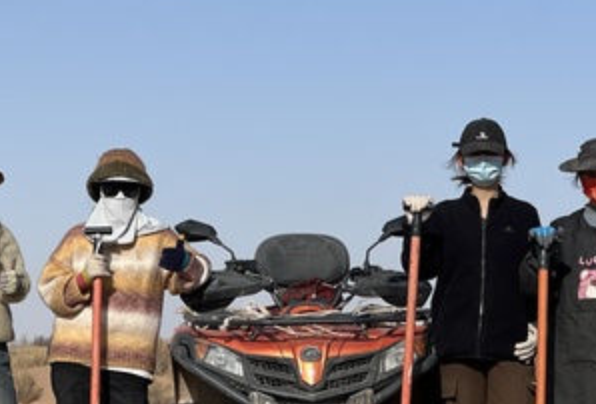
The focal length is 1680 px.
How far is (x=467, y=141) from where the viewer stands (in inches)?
352

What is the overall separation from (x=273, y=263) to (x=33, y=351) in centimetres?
2676

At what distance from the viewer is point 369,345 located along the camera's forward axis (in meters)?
8.90

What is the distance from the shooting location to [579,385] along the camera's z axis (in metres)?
8.53

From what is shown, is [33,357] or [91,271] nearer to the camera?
[91,271]

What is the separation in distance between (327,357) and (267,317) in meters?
0.49

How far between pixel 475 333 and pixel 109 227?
6.80ft

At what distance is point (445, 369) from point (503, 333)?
1.28 ft

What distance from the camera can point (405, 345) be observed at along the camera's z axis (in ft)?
29.0

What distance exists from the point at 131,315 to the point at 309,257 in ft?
3.66

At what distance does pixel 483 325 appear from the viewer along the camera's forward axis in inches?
343

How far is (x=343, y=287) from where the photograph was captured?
9672mm

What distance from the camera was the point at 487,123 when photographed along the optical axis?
8.95m

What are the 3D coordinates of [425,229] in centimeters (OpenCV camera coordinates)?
(68, 14, 895)

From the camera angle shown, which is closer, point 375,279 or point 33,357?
point 375,279

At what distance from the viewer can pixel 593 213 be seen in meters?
8.71

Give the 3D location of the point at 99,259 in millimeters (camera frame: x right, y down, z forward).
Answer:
(-1065, 305, 8977)

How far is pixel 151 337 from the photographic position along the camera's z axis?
934 cm

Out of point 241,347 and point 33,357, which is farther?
point 33,357

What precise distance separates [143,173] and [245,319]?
1.03m

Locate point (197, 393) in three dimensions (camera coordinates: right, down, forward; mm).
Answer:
(-547, 1036, 9094)
